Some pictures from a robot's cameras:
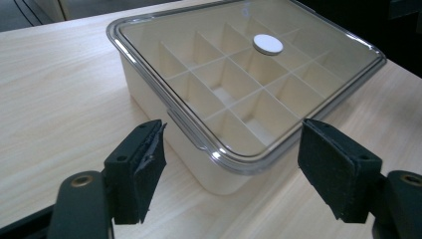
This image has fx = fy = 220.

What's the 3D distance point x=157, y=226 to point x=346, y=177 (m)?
0.166 m
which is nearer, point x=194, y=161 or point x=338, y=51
point x=194, y=161
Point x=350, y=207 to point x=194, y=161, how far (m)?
0.140 m
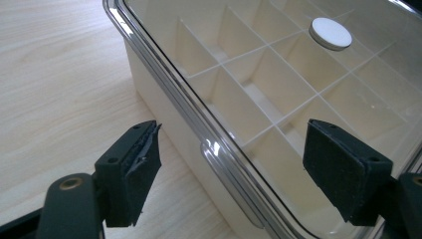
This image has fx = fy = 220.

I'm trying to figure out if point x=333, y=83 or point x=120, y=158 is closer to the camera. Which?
point x=120, y=158
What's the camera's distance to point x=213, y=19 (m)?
0.221 m
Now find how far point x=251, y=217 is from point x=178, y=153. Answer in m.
0.100 m
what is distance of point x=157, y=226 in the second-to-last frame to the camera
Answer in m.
0.187 m
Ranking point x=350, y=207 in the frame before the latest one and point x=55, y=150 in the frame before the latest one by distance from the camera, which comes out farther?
point x=55, y=150 in the frame before the latest one
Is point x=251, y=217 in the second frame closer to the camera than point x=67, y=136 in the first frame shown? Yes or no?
yes
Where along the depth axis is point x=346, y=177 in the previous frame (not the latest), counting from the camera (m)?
0.070 m
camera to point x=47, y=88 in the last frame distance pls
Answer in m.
0.185 m
